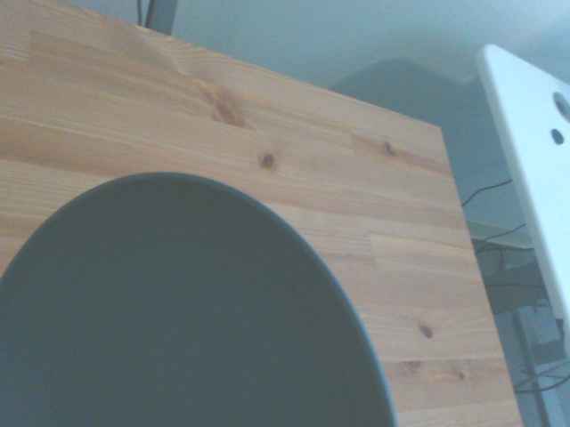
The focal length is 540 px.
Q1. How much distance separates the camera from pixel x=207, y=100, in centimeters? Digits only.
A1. 50.3

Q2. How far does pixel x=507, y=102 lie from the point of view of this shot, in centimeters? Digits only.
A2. 80.0

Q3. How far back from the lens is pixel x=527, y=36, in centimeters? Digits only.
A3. 95.4

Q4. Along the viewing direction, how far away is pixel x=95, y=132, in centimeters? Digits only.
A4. 42.4

